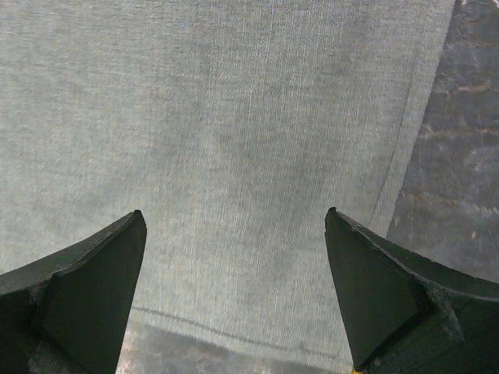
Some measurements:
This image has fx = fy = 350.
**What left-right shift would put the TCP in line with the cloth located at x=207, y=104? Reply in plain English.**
The lateral move that lines the hand up with the cloth is 1.6 centimetres left.

